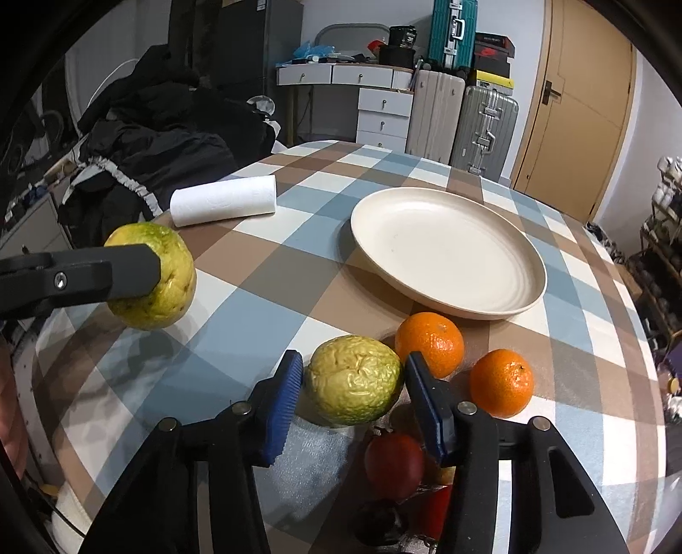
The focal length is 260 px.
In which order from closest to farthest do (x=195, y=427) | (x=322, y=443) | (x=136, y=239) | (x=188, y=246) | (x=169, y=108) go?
(x=195, y=427) → (x=136, y=239) → (x=322, y=443) → (x=188, y=246) → (x=169, y=108)

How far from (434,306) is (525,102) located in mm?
2274

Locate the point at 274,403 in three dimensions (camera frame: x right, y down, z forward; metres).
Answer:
(-0.026, 0.036, 0.080)

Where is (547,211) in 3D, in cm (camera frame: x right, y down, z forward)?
(40.4, -17.4, 41.5)

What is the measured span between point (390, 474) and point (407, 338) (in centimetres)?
7.7

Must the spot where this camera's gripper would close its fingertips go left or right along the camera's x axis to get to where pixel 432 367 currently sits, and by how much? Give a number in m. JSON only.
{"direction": "right", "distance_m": 0.044}

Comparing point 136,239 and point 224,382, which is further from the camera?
point 224,382

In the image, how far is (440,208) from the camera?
0.309 m

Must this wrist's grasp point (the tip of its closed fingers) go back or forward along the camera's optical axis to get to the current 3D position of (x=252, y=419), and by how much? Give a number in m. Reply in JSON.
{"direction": "back", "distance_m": 0.058}

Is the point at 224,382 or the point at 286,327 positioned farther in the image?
the point at 286,327

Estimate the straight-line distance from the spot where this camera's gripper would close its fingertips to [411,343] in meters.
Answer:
0.037

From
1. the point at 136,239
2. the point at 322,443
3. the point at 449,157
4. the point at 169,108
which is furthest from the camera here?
the point at 449,157

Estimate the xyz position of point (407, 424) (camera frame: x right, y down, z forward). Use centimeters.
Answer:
(3.2, 7.5, 13.7)

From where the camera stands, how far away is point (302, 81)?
4.514 feet

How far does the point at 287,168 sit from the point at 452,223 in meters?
0.290

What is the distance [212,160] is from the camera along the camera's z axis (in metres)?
0.501

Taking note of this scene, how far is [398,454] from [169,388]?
14.9cm

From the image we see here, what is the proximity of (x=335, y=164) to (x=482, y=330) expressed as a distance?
380 mm

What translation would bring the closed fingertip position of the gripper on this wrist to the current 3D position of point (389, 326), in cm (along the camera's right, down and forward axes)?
(2.6, -1.3, 6.1)

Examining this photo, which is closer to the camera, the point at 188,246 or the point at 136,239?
the point at 136,239

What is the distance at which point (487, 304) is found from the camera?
209 mm

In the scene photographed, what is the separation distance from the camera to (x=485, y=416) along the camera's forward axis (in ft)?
0.228

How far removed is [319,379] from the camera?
0.109 m

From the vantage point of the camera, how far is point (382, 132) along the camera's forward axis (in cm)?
153.9

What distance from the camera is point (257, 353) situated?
16.6 cm

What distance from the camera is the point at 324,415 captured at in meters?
0.111

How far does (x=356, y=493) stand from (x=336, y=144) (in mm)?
622
